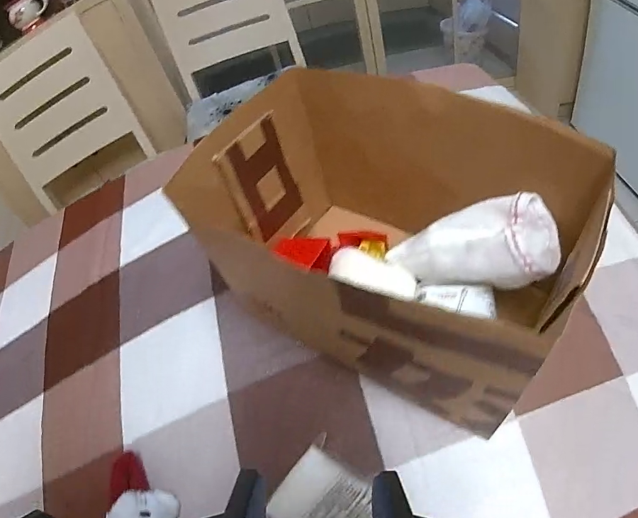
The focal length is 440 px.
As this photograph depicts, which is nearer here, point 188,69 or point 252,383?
point 252,383

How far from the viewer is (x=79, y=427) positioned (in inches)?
13.53

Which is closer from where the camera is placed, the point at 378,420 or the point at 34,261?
the point at 378,420

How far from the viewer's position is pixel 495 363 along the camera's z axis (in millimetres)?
181

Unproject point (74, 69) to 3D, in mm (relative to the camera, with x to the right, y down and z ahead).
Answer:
(-617, -538, 940)

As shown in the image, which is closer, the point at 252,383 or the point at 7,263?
the point at 252,383

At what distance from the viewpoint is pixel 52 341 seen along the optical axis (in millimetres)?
415

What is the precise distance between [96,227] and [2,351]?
0.655 ft

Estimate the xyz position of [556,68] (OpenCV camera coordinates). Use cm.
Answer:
(92.2, -82.9, 145.2)

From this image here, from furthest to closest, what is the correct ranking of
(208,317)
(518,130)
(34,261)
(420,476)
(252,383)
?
(34,261), (208,317), (252,383), (420,476), (518,130)

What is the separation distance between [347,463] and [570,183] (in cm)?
24.6

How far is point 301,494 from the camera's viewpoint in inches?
9.73

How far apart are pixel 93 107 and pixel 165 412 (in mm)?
997

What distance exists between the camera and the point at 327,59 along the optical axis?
6.096ft

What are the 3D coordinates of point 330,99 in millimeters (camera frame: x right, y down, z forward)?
(9, -121, 312)

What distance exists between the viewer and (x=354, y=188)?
15.22 inches

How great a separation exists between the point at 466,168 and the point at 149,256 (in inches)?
13.13

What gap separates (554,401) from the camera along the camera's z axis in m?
0.281

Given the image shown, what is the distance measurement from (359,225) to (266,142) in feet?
0.451

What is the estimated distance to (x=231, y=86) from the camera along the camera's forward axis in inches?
54.07

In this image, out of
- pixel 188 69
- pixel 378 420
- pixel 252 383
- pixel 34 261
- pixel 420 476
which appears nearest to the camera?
pixel 420 476

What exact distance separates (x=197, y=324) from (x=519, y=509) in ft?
1.019

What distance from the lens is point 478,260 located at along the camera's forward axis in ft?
0.925
